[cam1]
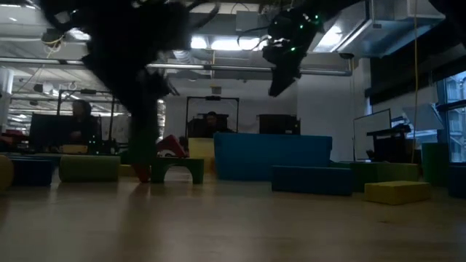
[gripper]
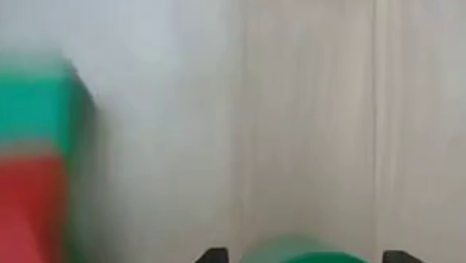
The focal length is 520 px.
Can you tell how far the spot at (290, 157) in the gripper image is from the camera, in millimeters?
163 millimeters
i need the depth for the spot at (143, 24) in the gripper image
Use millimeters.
167 millimeters
